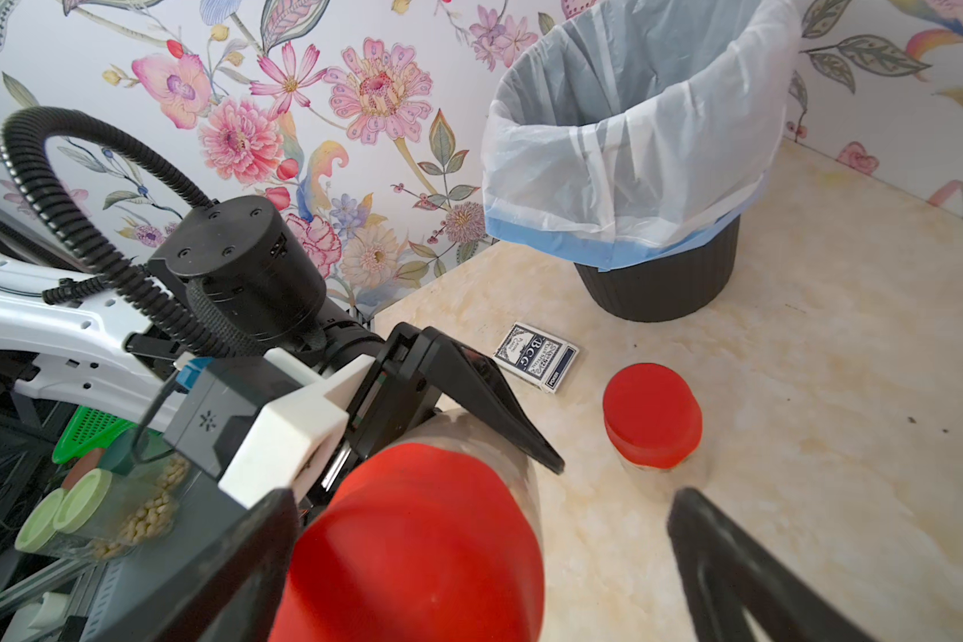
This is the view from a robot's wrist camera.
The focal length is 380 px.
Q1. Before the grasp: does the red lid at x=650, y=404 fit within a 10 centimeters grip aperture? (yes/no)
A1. Yes

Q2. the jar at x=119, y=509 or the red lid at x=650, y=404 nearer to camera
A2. The red lid

